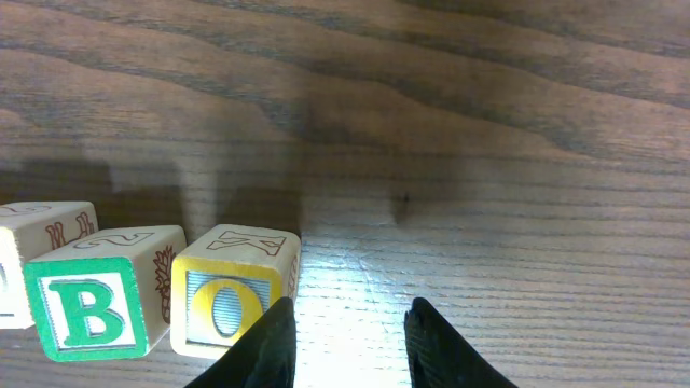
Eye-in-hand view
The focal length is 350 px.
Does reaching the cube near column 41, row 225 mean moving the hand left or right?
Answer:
Left
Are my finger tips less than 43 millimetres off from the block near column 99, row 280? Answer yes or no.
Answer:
No
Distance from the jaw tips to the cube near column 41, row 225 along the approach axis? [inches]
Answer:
Around 0.6 inches
